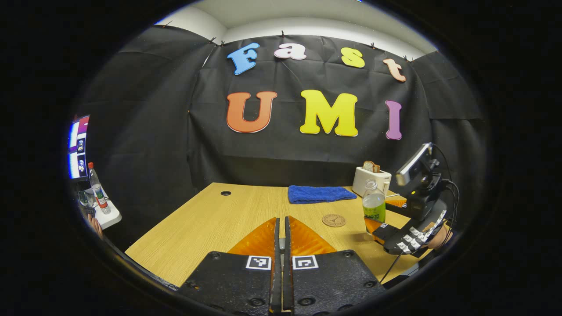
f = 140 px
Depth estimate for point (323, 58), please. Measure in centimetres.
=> About 67.1 cm.
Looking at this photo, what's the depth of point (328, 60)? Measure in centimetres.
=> About 66.8 cm.
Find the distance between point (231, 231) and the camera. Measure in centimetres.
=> About 35.0 cm.
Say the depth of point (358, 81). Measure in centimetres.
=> About 65.6 cm.
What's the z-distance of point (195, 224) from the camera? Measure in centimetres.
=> About 34.5 cm.
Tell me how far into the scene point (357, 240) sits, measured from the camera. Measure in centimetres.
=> About 30.0 cm.
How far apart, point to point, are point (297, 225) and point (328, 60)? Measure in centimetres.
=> About 104.8 cm.
